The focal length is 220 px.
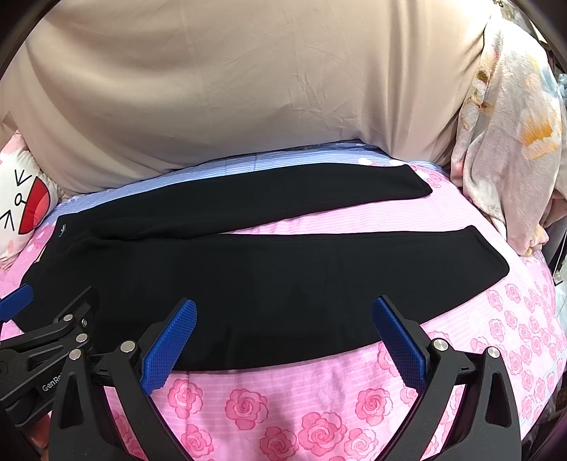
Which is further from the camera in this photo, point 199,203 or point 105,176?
point 105,176

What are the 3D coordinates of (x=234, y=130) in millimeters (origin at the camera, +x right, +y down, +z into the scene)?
(-106, -221, 402)

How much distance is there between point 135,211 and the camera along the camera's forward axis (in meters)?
0.35

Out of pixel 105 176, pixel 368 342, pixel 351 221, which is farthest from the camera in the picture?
pixel 105 176

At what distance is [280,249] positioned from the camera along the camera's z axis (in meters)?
0.28

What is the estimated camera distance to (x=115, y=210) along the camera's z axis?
1.171 feet

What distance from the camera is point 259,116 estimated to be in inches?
15.10

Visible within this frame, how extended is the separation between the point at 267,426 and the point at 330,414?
53 mm

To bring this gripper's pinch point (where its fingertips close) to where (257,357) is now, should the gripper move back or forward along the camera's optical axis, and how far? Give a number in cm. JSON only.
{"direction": "forward", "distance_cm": 4.9}

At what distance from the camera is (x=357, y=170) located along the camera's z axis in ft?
1.34

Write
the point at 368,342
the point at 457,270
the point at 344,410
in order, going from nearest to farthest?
the point at 344,410, the point at 368,342, the point at 457,270

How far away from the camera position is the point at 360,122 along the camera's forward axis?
43.6cm

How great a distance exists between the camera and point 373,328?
0.19 metres

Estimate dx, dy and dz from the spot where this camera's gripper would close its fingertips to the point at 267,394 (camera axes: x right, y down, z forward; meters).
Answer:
(-0.017, 0.096, 0.024)

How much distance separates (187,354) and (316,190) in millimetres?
306

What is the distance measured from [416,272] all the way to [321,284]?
123mm

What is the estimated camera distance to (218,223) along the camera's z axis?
1.012 ft

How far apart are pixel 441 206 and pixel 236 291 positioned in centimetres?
38.9

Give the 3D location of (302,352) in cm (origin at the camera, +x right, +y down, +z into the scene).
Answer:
(1.5, 10.4, 18.2)

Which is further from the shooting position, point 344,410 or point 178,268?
point 178,268

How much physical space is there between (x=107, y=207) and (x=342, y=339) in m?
0.51

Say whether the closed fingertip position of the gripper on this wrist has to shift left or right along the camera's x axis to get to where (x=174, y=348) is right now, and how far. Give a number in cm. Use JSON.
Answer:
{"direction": "left", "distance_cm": 5.3}

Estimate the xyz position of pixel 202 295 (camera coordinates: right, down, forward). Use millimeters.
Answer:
(-94, 64, 228)

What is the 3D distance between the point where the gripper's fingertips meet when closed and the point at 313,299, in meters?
0.10

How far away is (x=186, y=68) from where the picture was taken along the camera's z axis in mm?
273

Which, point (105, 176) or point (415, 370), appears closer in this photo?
point (415, 370)

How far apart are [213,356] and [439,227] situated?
373mm
